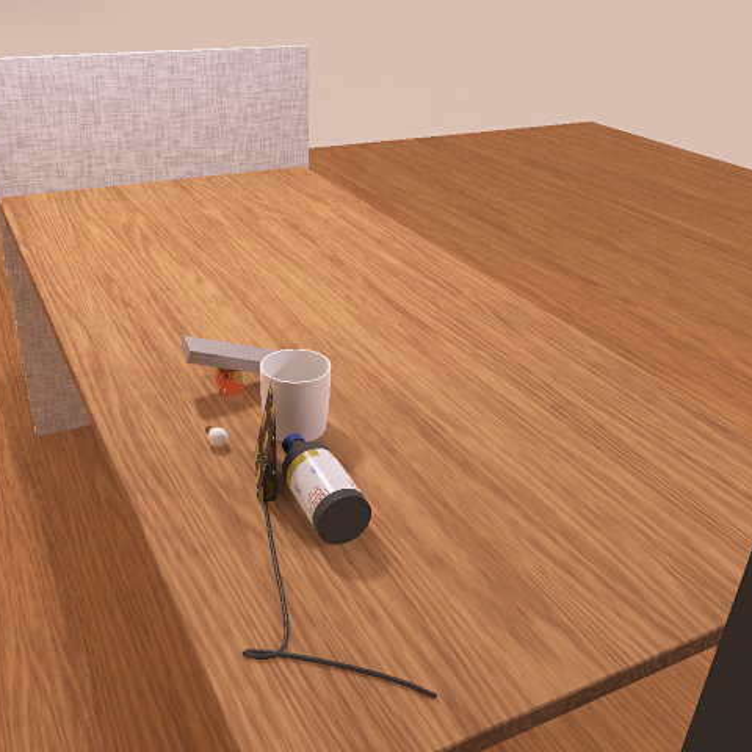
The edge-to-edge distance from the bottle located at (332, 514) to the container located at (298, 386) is 42 millimeters.
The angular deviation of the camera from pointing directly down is 61 deg.
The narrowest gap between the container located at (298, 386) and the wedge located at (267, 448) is 23 millimeters.
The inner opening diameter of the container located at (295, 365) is 94 millimeters.
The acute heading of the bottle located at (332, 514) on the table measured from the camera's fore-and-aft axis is 27 deg.
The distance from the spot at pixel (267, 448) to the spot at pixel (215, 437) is 130 millimeters.
